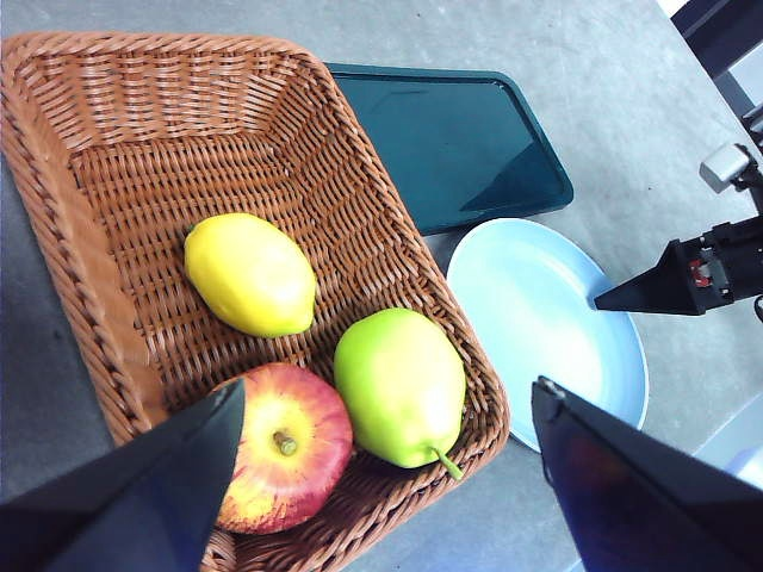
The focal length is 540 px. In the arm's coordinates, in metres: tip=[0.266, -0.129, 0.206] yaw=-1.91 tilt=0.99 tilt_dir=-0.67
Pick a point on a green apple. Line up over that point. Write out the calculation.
Green apple: pixel (399, 381)
Spot straight below the gripper: (222, 529)
Error right in the image ≈ 0.059 m
Error up in the image ≈ 0.059 m
Image right, in the arm's axes = (cos(yaw), sin(yaw)) = (cos(-1.91), sin(-1.91)) = (-0.333, -0.943)
Image up, in the arm's axes = (-sin(yaw), cos(yaw)) = (0.943, -0.333)
Move = error right * image right + error up * image up = 0.059 * (-0.333, -0.943) + 0.059 * (0.943, -0.333) = (0.036, -0.075) m
Target = tip + move = (0.266, -0.129) + (0.036, -0.075) = (0.302, -0.204) m
Distance to move = sqrt(0.036^2 + (-0.075)^2) = 0.083 m
Already lined up (within 0.02 m)? 0.083 >= 0.02, so no
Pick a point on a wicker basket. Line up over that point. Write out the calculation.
Wicker basket: pixel (97, 310)
Spot straight below the gripper: (222, 529)
Error right in the image ≈ -0.077 m
Error up in the image ≈ 0.073 m
Image right, in the arm's axes = (cos(yaw), sin(yaw)) = (cos(-1.91), sin(-1.91)) = (-0.333, -0.943)
Image up, in the arm's axes = (-sin(yaw), cos(yaw)) = (0.943, -0.333)
Move = error right * image right + error up * image up = -0.077 * (-0.333, -0.943) + 0.073 * (0.943, -0.333) = (0.094, 0.048) m
Target = tip + move = (0.266, -0.129) + (0.094, 0.048) = (0.360, -0.081) m
Distance to move = sqrt(0.094^2 + 0.048^2) = 0.106 m
Already lined up (within 0.02 m)? 0.106 >= 0.02, so no
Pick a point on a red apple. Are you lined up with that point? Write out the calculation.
Red apple: pixel (287, 442)
Spot straight below the gripper: (222, 529)
Error right in the image ≈ 0.010 m
Error up in the image ≈ 0.027 m
Image right, in the arm's axes = (cos(yaw), sin(yaw)) = (cos(-1.91), sin(-1.91)) = (-0.333, -0.943)
Image up, in the arm's axes = (-sin(yaw), cos(yaw)) = (0.943, -0.333)
Move = error right * image right + error up * image up = 0.010 * (-0.333, -0.943) + 0.027 * (0.943, -0.333) = (0.022, -0.018) m
Target = tip + move = (0.266, -0.129) + (0.022, -0.018) = (0.288, -0.147) m
Distance to move = sqrt(0.022^2 + (-0.018)^2) = 0.028 m
Lined up (within 0.02 m)? 0.028 >= 0.02, so no
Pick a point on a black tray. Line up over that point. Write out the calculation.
Black tray: pixel (453, 143)
Spot straight below the gripper: (222, 529)
Error right in the image ≈ 0.151 m
Error up in the image ≈ 0.328 m
Image right, in the arm's axes = (cos(yaw), sin(yaw)) = (cos(-1.91), sin(-1.91)) = (-0.333, -0.943)
Image up, in the arm's axes = (-sin(yaw), cos(yaw)) = (0.943, -0.333)
Move = error right * image right + error up * image up = 0.151 * (-0.333, -0.943) + 0.328 * (0.943, -0.333) = (0.259, -0.252) m
Target = tip + move = (0.266, -0.129) + (0.259, -0.252) = (0.525, -0.381) m
Distance to move = sqrt(0.259^2 + (-0.252)^2) = 0.361 m
Already lined up (within 0.02 m)? 0.361 >= 0.02, so no
